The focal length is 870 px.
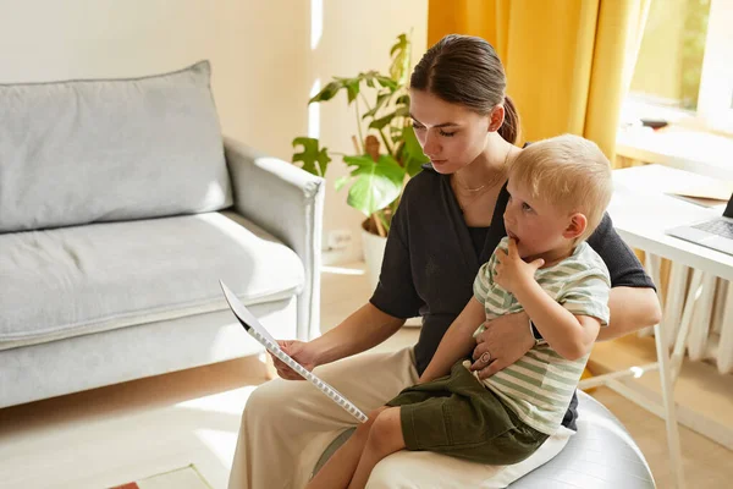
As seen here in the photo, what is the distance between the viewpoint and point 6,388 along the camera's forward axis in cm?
230

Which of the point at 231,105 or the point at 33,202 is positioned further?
the point at 231,105

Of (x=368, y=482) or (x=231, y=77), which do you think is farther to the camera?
(x=231, y=77)

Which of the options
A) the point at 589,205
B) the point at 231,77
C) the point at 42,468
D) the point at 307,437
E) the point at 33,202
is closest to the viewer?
the point at 589,205

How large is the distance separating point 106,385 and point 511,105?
1.67 meters

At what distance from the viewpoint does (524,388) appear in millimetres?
1367

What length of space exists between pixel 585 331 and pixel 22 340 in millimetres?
1566

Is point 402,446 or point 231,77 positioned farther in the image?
point 231,77

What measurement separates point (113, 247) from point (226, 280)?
356 millimetres

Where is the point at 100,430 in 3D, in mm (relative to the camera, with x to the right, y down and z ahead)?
(-753, 528, 2477)

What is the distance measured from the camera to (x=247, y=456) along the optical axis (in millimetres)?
1614

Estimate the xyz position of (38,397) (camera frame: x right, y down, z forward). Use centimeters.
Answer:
(-89, 41, 237)

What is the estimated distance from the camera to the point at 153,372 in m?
2.51

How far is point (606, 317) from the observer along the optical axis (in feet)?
4.41

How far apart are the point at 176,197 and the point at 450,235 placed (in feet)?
4.98

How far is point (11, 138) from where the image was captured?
272 cm

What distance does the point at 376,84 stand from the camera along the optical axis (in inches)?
149

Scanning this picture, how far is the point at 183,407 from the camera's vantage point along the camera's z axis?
8.54 ft

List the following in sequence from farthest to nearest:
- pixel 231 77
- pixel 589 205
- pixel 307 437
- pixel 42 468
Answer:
pixel 231 77 → pixel 42 468 → pixel 307 437 → pixel 589 205

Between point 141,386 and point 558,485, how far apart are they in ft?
5.43

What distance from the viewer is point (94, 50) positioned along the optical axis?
128 inches

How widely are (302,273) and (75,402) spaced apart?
79 cm

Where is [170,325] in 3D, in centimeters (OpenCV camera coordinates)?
(-56, 23, 249)
